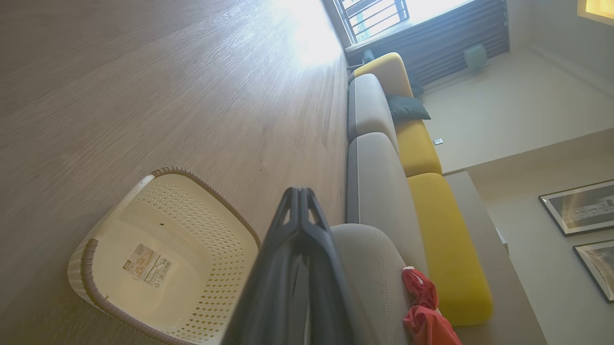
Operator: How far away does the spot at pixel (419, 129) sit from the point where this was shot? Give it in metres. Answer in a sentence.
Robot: The z-distance from the camera to the spot at pixel (419, 129) is 2.492 m.
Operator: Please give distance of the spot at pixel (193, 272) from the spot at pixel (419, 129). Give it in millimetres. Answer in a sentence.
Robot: Measured in 3D, the distance from the spot at pixel (193, 272) to the spot at pixel (419, 129) is 2543 mm.
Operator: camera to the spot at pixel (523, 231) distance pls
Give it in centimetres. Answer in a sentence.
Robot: Seen from the camera, the spot at pixel (523, 231) lies at a depth of 202.8 cm.
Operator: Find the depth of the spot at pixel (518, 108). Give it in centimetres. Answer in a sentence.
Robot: The spot at pixel (518, 108) has a depth from the camera of 254.7 cm.
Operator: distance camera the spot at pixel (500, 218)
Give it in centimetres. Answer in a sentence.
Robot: The distance between the lens and the spot at pixel (500, 218) is 220.0 cm.
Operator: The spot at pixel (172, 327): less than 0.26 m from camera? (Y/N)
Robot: N.
